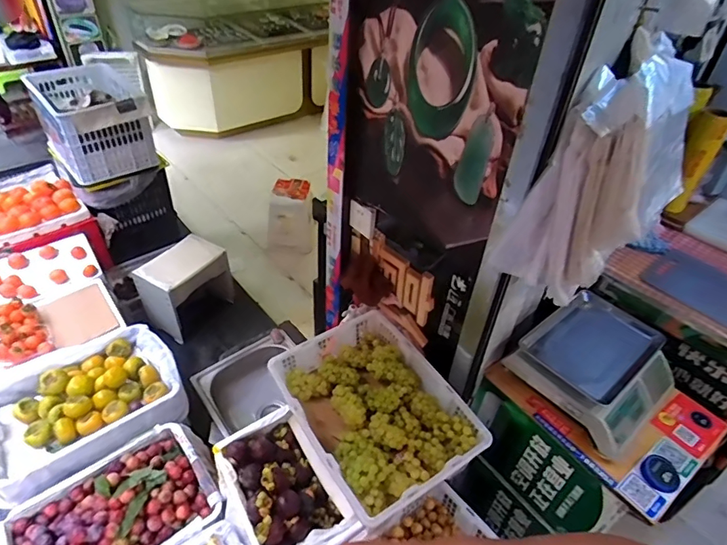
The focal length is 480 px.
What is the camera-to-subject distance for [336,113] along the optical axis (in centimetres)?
119.2

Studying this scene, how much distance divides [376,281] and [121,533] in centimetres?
88.4

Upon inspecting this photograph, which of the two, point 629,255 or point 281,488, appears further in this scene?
point 629,255

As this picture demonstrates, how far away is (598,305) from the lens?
4.359 feet

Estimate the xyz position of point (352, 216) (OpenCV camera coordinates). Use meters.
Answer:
(-0.033, -0.161, 1.360)

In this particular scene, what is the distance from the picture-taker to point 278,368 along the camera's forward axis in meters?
1.230

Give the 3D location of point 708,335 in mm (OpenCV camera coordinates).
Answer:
(886, 162, 1234)

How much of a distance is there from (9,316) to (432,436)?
1.419m

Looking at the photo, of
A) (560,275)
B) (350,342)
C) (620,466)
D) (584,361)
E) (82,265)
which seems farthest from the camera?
(82,265)

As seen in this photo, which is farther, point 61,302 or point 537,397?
point 61,302

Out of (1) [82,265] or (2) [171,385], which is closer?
(2) [171,385]

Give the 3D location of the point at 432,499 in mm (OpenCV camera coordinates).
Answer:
(174, 570, 1199)

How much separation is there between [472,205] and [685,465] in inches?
31.43

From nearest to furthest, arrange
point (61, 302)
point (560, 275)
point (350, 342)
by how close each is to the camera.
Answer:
1. point (560, 275)
2. point (350, 342)
3. point (61, 302)

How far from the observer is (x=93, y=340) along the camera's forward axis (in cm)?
156.2

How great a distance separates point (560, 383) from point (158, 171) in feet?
6.239

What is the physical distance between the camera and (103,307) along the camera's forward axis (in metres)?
1.680

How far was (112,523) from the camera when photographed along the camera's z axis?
3.772 feet

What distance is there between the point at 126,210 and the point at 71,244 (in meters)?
0.297

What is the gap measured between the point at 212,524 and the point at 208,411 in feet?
1.434

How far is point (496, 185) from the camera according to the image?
0.932 meters

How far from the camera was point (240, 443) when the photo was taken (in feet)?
4.001

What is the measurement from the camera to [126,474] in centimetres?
125.7
